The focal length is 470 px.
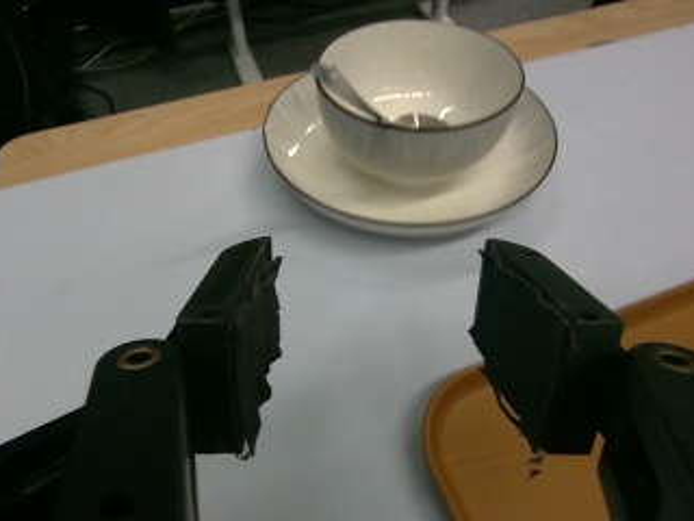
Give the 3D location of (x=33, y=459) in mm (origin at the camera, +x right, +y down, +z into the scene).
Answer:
(-44, 28, 64)

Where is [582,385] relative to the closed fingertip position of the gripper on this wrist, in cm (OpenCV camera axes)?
(3.2, 1.3, -3.7)

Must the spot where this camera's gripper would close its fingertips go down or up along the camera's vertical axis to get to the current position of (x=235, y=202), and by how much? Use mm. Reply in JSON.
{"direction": "up", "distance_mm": 44}

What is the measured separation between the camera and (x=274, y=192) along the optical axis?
0.996 feet

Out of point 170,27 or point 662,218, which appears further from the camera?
point 170,27

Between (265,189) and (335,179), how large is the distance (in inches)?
1.83

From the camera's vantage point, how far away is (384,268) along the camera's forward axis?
0.863 feet

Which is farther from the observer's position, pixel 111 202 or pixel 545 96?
pixel 545 96

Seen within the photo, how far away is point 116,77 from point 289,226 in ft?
5.29

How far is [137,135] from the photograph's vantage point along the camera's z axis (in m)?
0.38

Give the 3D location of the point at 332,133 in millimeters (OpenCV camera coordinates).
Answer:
(-8, -69, 257)

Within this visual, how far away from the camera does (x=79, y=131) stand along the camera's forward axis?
385 millimetres

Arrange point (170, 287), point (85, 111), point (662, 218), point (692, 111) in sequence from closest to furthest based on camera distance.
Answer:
point (170, 287) → point (662, 218) → point (692, 111) → point (85, 111)

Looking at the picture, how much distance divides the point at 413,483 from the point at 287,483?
52 mm

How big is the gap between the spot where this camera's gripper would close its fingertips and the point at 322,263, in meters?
0.15

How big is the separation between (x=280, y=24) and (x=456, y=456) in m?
1.87

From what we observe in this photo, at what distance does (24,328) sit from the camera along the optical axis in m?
0.24

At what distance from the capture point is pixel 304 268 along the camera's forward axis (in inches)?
10.40

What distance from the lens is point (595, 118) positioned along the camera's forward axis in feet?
1.14

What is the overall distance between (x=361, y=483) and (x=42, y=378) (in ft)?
0.53

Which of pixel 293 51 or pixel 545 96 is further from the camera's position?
pixel 293 51

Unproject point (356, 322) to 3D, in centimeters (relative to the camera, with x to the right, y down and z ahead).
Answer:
(0.5, 3.2, 24.1)

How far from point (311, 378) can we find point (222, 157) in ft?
0.59

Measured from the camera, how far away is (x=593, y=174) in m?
0.31

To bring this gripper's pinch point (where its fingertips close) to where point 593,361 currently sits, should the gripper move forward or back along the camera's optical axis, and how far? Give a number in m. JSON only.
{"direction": "back", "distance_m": 0.038}

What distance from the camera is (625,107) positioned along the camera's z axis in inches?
13.91

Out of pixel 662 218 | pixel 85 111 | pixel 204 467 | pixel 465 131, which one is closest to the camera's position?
pixel 204 467
